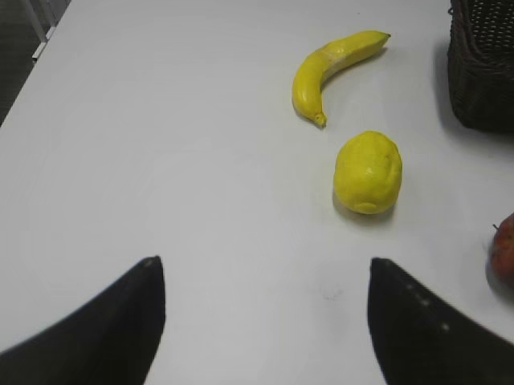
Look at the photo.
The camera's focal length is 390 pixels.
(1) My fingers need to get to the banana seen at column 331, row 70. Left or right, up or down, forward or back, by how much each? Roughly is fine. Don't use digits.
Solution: Right by eighty-five millimetres; up by twenty-four millimetres; forward by three hundred ninety-two millimetres.
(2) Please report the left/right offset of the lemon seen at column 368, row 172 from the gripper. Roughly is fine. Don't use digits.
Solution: Right by ninety millimetres.
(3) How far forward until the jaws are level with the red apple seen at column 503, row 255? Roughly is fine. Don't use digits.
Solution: One hundred fifty-nine millimetres.
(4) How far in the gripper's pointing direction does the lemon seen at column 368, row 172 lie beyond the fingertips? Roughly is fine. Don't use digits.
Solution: Two hundred twelve millimetres.
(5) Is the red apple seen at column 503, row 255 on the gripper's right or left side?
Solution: Right.
